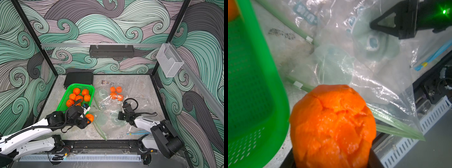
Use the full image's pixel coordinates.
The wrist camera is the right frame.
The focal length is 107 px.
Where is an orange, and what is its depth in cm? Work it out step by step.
Pixel: (332, 129)
Opposite edges: (290, 129), (375, 129)
Span in pixels = 375 − 290 = 85 px
Physical span ≈ 5.5 cm
Distance = focal length × physical span ÷ span in pixels = 107 × 5.5 ÷ 85 = 6.9 cm
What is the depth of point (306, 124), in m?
0.063
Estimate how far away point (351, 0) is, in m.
0.281
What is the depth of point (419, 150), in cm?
29.2
